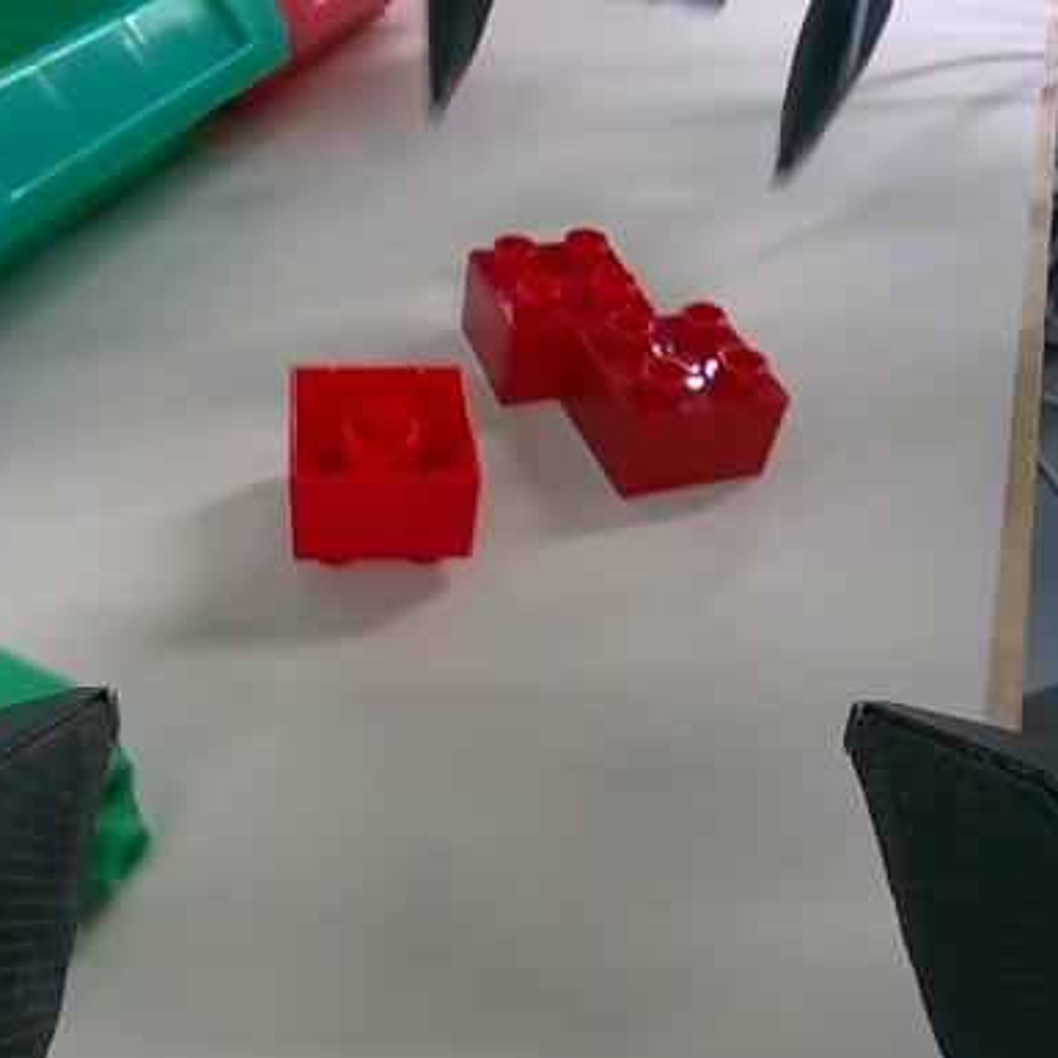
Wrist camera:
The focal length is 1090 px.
[INFO] closer to camera (the red block at (386, 460) vs the green block at (17, 108)): the red block
[INFO] the red block at (386, 460) width estimate: 3 centimeters
